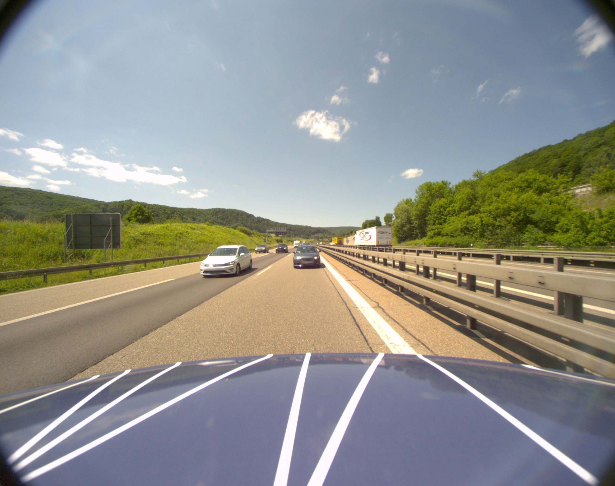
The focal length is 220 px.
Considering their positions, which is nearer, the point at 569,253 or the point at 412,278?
the point at 412,278

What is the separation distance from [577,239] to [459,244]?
44.9 feet

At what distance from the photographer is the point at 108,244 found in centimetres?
1473

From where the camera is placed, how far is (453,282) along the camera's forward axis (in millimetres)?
3578

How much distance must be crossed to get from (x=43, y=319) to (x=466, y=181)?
172 ft

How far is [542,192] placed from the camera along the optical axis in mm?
25986

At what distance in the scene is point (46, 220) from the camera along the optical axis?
55.2 feet

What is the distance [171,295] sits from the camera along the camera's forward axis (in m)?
7.54

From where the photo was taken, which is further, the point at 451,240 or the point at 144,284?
the point at 451,240

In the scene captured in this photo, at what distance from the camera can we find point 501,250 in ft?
71.3

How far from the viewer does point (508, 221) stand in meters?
25.6

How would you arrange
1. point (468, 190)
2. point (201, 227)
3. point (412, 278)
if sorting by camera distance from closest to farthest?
point (412, 278) → point (468, 190) → point (201, 227)

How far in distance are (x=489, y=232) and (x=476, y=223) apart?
3.73 metres

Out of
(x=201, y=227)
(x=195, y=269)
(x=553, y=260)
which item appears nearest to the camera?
(x=195, y=269)

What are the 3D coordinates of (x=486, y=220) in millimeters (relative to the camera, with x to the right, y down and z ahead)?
(22233, -3059, 26921)

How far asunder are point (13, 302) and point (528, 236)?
36583 mm

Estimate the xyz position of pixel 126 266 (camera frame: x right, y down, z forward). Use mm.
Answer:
(-11909, 1355, 14130)

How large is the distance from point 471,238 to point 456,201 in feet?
37.5

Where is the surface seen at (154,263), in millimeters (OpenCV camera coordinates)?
(-11961, 1402, 16705)

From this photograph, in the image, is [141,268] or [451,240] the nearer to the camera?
[141,268]

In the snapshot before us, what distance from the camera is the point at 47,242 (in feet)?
47.6

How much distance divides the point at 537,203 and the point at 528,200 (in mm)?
785

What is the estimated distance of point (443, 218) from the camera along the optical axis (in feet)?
125
